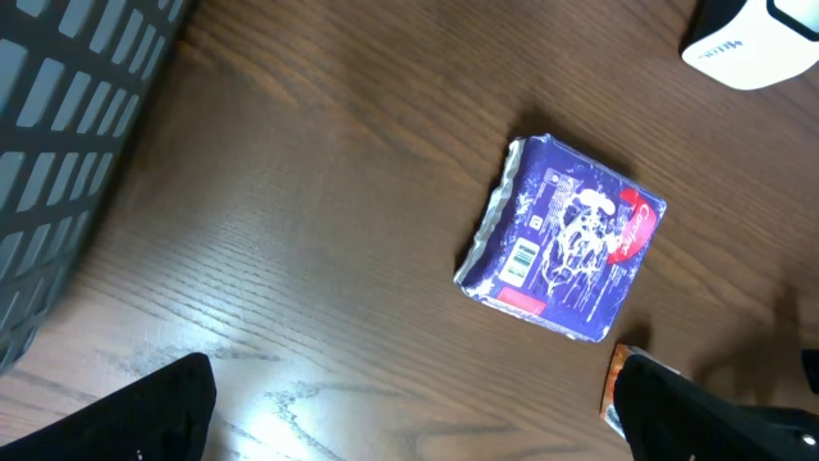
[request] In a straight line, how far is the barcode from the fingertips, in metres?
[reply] 0.216
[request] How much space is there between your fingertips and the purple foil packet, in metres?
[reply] 0.240
